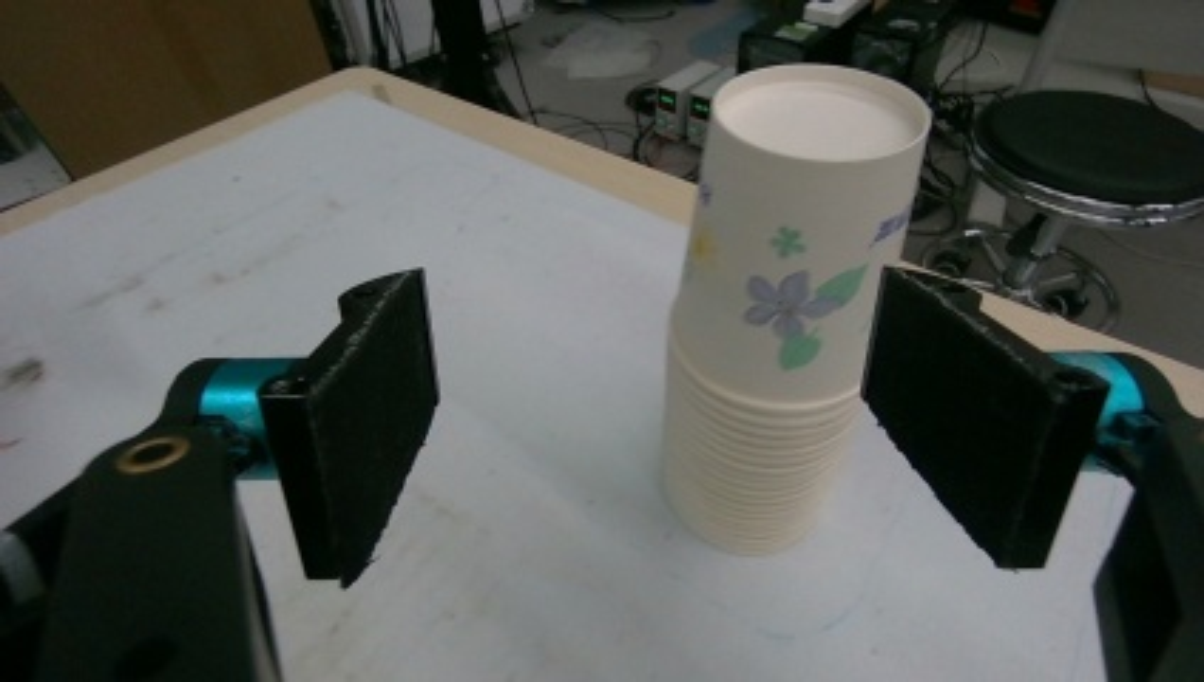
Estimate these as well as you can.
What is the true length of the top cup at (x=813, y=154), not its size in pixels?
~98 mm
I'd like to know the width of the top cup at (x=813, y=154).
~55 mm
